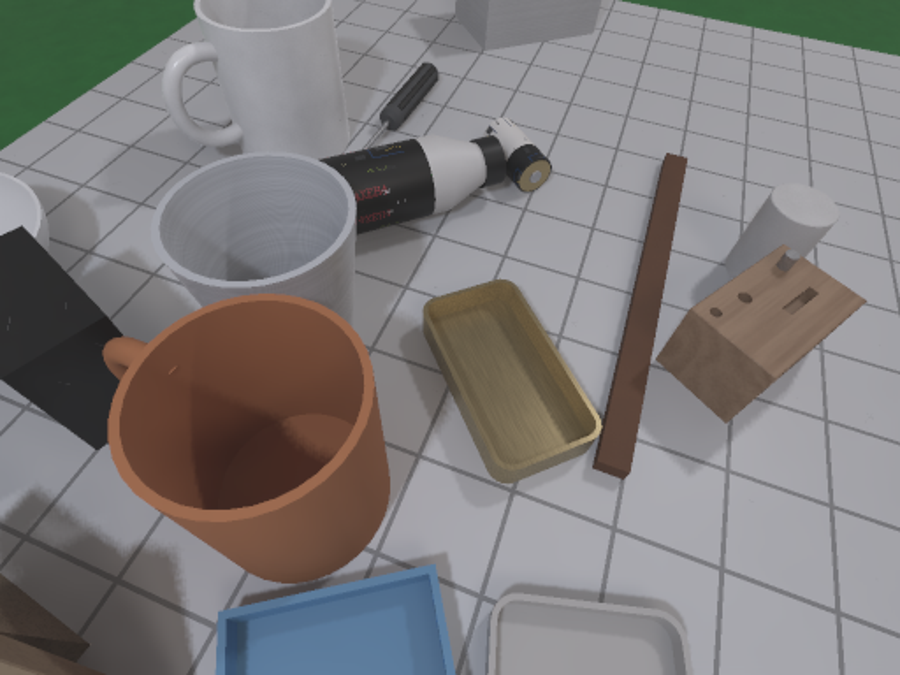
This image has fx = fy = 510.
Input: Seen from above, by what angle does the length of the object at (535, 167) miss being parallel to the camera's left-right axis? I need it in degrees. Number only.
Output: 64
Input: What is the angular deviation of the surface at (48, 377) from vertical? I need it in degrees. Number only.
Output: 0
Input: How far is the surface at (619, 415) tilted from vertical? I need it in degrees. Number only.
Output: 89
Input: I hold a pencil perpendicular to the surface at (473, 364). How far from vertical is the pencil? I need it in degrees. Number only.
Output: 0
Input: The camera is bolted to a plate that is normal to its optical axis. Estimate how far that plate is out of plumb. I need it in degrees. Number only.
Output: 55
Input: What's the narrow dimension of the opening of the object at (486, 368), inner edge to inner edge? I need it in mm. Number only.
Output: 49
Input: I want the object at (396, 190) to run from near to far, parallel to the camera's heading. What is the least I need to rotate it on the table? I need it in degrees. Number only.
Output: 63
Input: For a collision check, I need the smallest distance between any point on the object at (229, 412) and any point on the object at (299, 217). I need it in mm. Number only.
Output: 4
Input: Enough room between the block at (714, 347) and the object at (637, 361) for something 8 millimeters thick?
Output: No
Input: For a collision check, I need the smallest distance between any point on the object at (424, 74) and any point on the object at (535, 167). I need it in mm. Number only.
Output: 62
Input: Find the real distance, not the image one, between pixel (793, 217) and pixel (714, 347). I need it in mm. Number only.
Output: 91
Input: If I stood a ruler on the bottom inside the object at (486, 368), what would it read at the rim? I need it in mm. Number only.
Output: 15
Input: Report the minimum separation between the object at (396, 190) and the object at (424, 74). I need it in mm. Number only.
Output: 11
